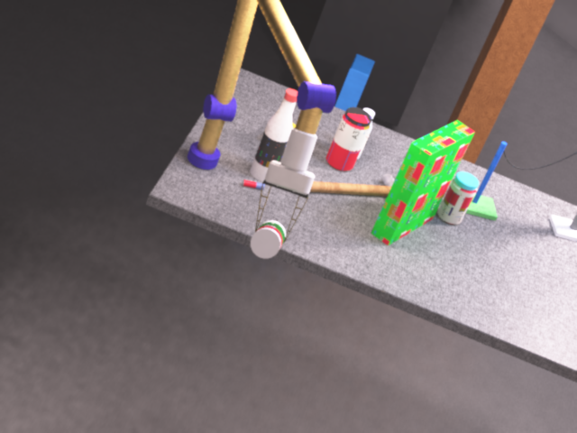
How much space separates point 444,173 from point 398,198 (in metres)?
0.150

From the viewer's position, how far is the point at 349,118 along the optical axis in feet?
9.700

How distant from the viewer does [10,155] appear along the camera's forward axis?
160.22 inches

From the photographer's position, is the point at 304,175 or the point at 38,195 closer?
the point at 304,175

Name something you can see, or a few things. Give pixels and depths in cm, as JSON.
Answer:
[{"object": "bottle", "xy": [268, 239], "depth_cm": 236.5}, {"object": "jar", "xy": [458, 198], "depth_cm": 294.9}]

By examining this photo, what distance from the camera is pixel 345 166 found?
9.909ft

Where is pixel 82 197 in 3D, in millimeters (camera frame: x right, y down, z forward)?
(-671, -63, 4014)

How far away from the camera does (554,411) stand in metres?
3.904

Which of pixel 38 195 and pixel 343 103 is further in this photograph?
pixel 343 103

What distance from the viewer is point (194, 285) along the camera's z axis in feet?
12.579

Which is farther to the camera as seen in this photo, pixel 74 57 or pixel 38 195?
pixel 74 57

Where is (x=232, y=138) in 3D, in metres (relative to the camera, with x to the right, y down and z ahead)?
(-0.137, -0.189, 2.992)

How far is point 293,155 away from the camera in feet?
7.880

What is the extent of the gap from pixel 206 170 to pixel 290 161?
1.572 feet

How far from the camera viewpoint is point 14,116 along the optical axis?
425.8 cm

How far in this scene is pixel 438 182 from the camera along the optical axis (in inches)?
112.41

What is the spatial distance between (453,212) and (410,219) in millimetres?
166

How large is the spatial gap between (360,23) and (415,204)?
2.203m
